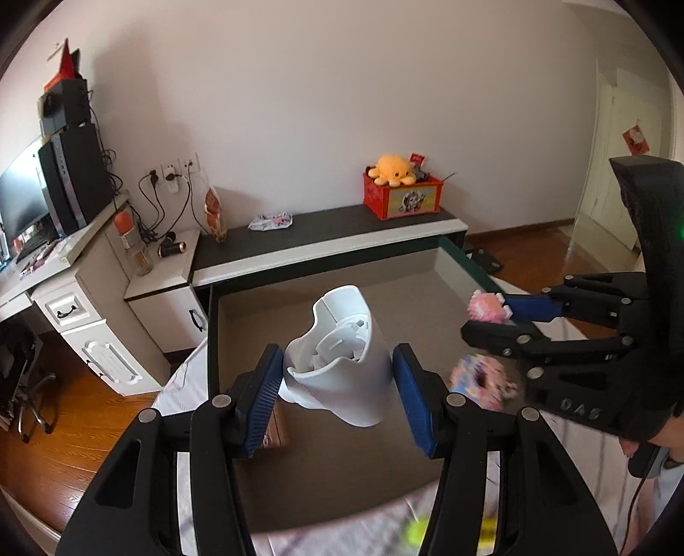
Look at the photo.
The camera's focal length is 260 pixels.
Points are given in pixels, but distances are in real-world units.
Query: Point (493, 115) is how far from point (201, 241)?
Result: 175.8 centimetres.
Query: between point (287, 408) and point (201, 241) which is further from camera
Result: Point (201, 241).
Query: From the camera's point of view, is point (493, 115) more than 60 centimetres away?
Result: Yes.
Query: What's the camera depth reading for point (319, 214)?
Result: 118.4 centimetres.
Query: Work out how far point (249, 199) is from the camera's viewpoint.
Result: 109.6 centimetres.
